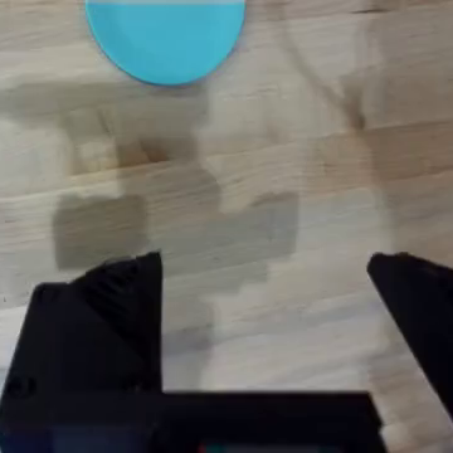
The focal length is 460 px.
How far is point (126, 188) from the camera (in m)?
0.35
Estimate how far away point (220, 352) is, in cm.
38.6
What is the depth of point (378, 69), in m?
0.37
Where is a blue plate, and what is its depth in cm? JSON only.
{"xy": [167, 38], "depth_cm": 32.9}
